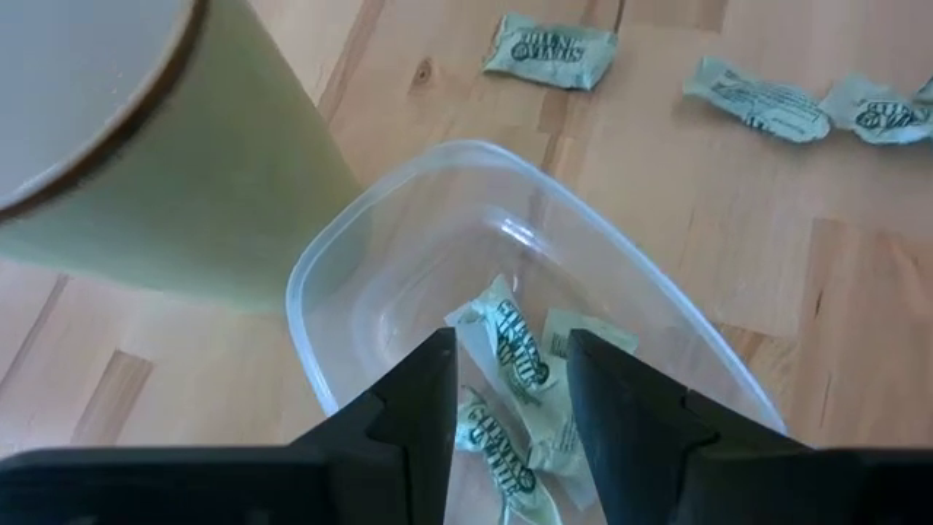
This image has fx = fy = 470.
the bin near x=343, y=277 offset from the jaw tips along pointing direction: 7.8 cm.
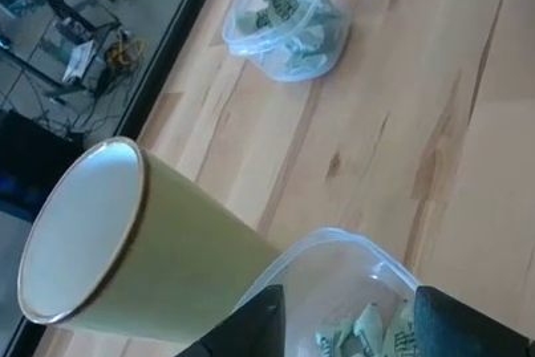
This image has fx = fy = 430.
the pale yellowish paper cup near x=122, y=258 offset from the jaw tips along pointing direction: 6.3 cm.
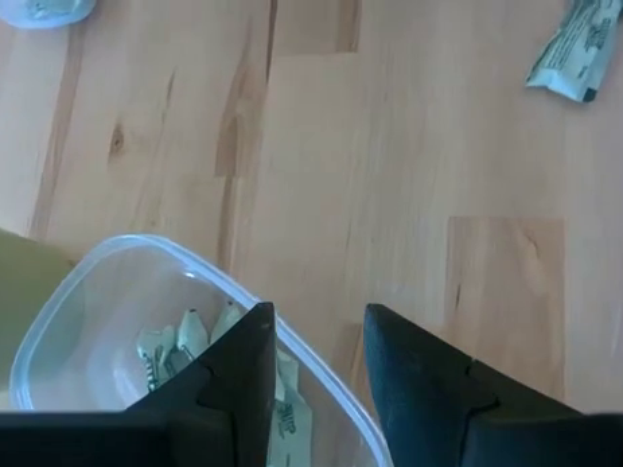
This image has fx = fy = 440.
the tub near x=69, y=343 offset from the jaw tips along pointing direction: 8.7 cm.
